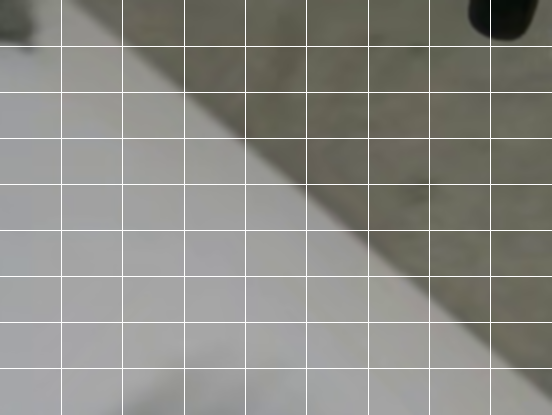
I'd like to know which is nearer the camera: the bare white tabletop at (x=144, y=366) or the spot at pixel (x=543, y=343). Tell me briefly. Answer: It's the bare white tabletop at (x=144, y=366).
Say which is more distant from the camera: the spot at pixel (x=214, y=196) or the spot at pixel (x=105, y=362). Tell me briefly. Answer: The spot at pixel (x=214, y=196) is the farther one.
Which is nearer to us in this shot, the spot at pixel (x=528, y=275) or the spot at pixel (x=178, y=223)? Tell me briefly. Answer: Looks like the spot at pixel (x=178, y=223).
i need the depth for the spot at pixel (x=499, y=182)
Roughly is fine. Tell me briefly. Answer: Estimated at 653 mm.
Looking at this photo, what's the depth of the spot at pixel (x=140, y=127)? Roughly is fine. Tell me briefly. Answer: Its depth is about 621 mm.
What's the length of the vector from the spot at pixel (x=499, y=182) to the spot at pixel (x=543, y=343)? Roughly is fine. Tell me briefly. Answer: Looks like 147 mm.
